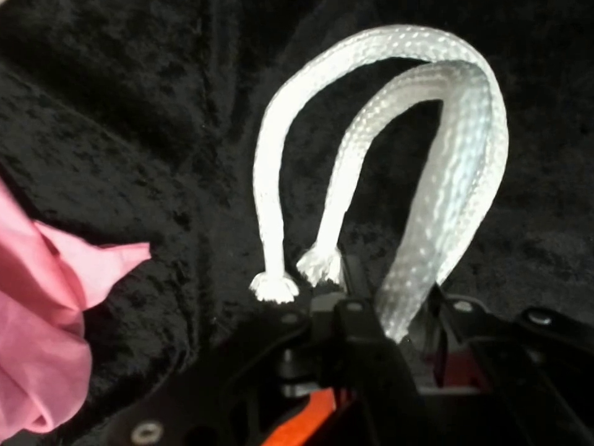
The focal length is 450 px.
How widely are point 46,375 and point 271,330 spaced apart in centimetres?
20.6

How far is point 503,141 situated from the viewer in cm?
21.4

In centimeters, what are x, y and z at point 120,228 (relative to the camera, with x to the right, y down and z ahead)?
(-10.6, 0.4, 27.4)

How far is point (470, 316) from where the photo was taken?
0.412 ft

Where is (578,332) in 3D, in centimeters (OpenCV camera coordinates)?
(7.2, 2.8, 11.6)

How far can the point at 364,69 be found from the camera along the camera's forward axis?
210 millimetres

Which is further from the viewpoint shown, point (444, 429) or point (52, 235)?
point (52, 235)

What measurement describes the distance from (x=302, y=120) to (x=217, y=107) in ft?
0.141

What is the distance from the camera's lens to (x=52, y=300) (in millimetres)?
281

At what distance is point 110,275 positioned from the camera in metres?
0.273

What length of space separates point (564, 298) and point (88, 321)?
30.6cm

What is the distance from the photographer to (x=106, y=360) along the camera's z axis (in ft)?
1.099

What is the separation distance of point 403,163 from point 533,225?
7.8cm

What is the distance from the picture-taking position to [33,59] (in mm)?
229

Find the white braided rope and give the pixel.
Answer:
(456, 155)

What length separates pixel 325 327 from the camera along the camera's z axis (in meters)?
0.119

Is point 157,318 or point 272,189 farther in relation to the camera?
point 157,318

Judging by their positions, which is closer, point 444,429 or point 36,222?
point 444,429
